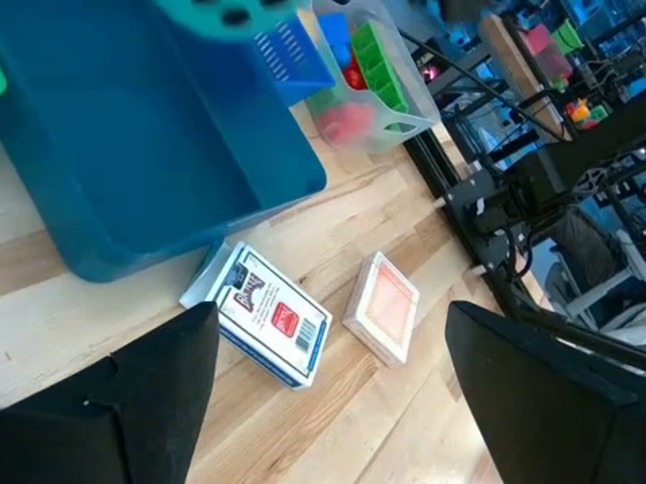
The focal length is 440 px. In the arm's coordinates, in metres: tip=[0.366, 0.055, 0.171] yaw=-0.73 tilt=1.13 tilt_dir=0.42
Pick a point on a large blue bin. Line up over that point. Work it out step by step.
Large blue bin: at (158, 148)
Where the gripper would land: (91, 440)
Gap right in the image ≈ -0.010 m, ignoring height (the point only appears right of the landing spot because of the viewpoint)
Gap up in the image ≈ 0.203 m
Image right, in the arm's axes = (cos(yaw), sin(yaw)) = (cos(-0.73), sin(-0.73)) = (0.745, -0.667)
Image up, in the arm's axes = (-sin(yaw), cos(yaw)) = (0.667, 0.745)
Move = gap right * image right + gap up * image up = -0.010 * (0.745, -0.667) + 0.203 * (0.667, 0.745) = (0.128, 0.158) m
Target = tip + move = (0.366, 0.055) + (0.128, 0.158) = (0.494, 0.213) m
Length of the move = sqrt(0.128^2 + 0.158^2) = 0.203 m
Already lined up (within 0.02 m)? 0.203 >= 0.02, so no
